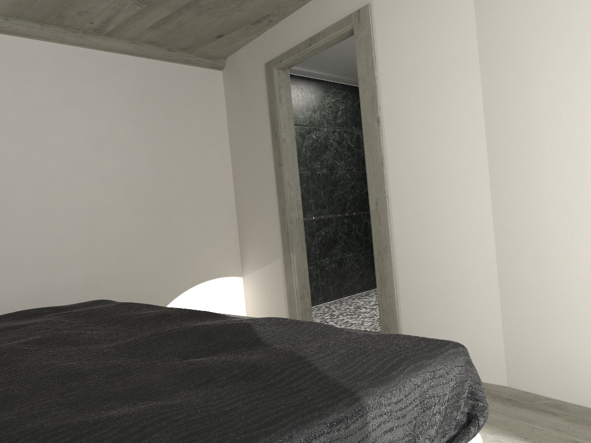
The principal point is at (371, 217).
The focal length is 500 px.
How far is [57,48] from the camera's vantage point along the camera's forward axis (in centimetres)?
410

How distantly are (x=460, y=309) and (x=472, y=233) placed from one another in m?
0.49

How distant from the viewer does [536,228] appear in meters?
2.75

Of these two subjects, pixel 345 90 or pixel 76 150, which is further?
pixel 345 90

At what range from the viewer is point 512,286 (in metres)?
2.90

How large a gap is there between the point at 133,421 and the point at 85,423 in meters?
0.09

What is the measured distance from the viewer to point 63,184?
13.4 feet

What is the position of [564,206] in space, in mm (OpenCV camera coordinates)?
(1000, -60, 2613)

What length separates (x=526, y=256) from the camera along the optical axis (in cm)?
281

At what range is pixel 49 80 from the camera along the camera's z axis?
4038 mm

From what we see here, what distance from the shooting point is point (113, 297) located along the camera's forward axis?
170 inches

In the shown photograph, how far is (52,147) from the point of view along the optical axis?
13.2 ft

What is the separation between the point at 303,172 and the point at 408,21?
3.11 metres

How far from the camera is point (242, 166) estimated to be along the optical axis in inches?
202

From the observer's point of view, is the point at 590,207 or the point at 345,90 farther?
the point at 345,90

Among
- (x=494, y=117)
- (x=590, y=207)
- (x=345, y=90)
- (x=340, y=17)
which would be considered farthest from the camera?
(x=345, y=90)

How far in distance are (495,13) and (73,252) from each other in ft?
12.0

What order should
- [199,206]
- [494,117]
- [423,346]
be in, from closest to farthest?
[423,346], [494,117], [199,206]

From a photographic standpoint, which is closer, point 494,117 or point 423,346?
point 423,346

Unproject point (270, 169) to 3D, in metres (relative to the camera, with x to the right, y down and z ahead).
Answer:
(-0.93, -0.45, 4.67)

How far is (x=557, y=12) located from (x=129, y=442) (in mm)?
2600

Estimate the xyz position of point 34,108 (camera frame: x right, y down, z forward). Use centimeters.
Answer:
(-264, -86, 395)

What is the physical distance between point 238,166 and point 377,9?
2.44 m
